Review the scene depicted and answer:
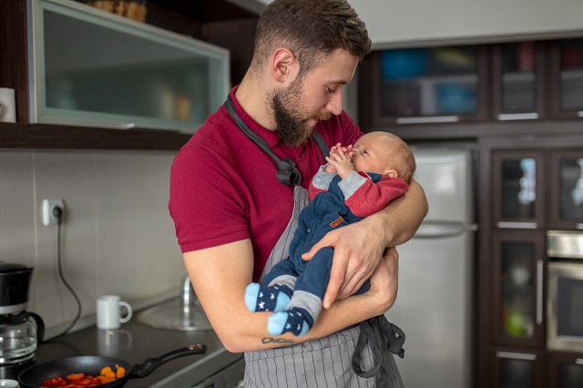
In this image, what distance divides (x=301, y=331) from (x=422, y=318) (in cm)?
259

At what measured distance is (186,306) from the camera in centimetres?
261

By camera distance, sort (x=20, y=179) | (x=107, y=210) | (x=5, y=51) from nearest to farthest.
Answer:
1. (x=5, y=51)
2. (x=20, y=179)
3. (x=107, y=210)

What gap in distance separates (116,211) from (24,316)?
2.33 feet

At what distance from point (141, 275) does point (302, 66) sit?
1.64 m

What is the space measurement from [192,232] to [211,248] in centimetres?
5

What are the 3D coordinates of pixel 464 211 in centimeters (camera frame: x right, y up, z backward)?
(95, -10, -348)

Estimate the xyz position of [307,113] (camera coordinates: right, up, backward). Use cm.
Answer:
(3, 17, -136)

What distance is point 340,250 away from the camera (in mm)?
1207

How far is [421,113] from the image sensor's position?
386 cm

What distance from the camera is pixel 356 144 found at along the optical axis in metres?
1.51

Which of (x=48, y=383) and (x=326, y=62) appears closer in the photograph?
(x=326, y=62)

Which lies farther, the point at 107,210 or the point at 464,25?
the point at 464,25

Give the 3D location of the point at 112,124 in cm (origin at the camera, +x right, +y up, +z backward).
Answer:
(-56, 22, -200)

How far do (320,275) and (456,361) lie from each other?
2.58 m

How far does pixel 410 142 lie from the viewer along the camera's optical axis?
403 centimetres

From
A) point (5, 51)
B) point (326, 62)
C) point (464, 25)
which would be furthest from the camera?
point (464, 25)

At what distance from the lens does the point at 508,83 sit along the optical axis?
146 inches

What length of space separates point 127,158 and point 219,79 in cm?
49

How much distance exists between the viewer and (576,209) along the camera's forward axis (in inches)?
141

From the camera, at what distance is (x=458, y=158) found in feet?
11.4

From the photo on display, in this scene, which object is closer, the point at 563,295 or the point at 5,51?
the point at 5,51

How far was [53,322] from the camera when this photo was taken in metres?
2.23
